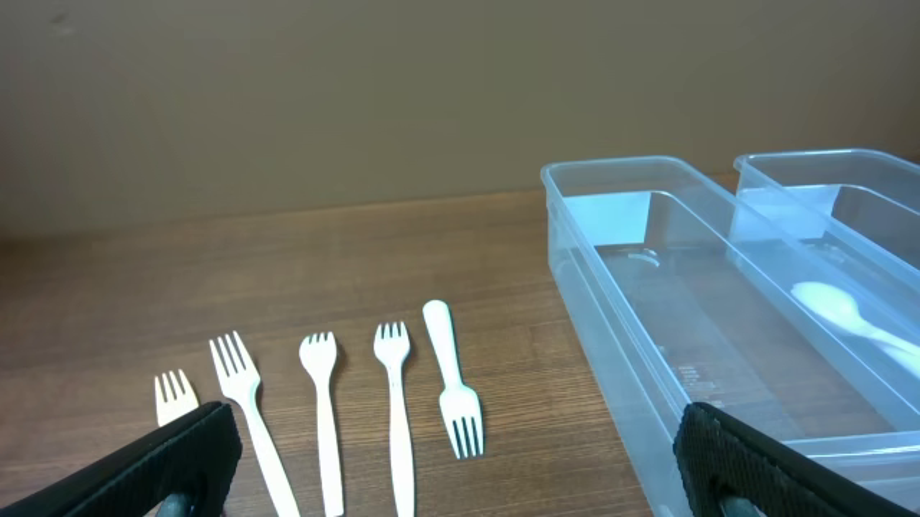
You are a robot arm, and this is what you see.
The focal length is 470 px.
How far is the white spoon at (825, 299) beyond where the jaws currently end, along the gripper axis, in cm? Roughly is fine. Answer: 21 cm
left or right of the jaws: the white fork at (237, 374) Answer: Left
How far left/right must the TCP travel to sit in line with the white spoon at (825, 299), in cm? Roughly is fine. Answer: 26 cm to the right
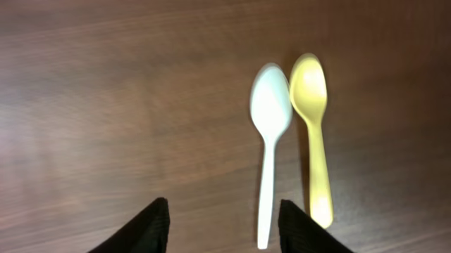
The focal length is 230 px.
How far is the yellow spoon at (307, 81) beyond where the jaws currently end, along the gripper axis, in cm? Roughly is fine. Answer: 12 cm
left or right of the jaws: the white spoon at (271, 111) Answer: Right
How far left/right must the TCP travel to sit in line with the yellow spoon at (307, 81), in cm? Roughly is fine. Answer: 7 cm to the right
